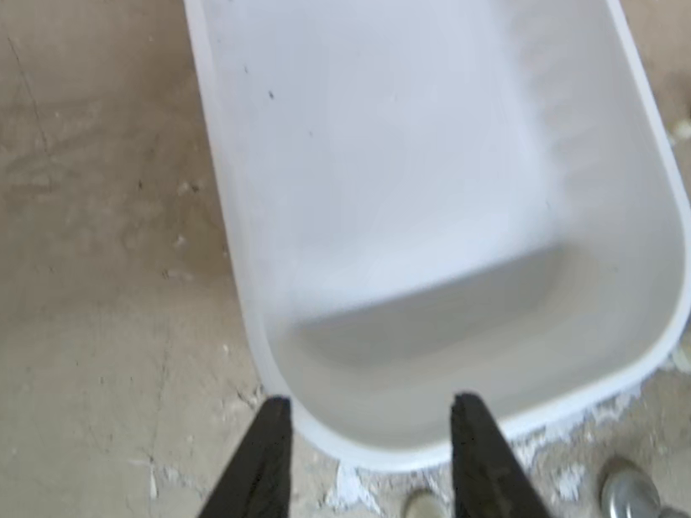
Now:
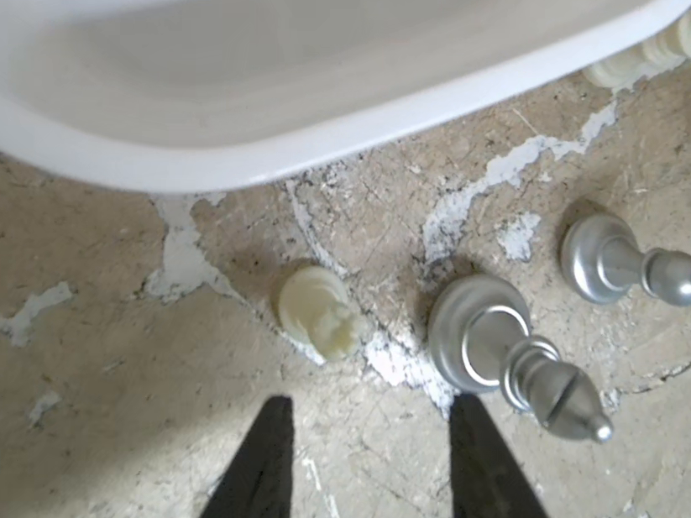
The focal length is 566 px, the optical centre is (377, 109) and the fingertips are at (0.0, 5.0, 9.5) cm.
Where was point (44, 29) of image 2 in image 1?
[286, 329]
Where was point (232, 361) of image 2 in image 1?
out of view
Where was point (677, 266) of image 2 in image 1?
out of view
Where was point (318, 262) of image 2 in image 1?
[431, 491]
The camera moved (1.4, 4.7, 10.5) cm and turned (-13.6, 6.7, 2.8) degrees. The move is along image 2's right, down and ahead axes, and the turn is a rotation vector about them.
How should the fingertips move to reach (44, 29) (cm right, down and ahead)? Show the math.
Same point in image 1: (286, 329)
Lens distortion: small
With the camera's turn undone = (286, 329) rotated by (13.6, -6.7, -2.8) degrees = (231, 194)
Parallax in x = 231 - 44 = 187 px
Pixels from centre = 231 - 377 = -146 px
Depth = (focal length × move right - pixels from centre × move ahead) / parallax = (566 × 1.4 - (-146) × 10.5) / 187 = (792.4 - (-1533)) / 187 = 2325.4 / 187 = 12.4 cm
Right of the camera ≈ -7.3 cm
Down from the camera ≈ -1.6 cm
Offset = (right, down, depth) - fingertips = (-7.3, -1.6, 12.4) - (0.0, 5.0, 9.5) = (-7.3, -6.6, 2.9) cm
Would the fingertips close on that exact spot? no
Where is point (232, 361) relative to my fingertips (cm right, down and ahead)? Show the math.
Same point in image 1: out of view, so can't triangulate
Depth by eye ≈ 14.0 cm
Right of the camera ≈ -3.6 cm
Down from the camera ≈ 5.9 cm
Offset = (right, down, depth) - fingertips = (-3.6, 5.9, 14.0) - (0.0, 5.0, 9.5) = (-3.6, 0.9, 4.5) cm
Would the fingertips close on that exact spot? no
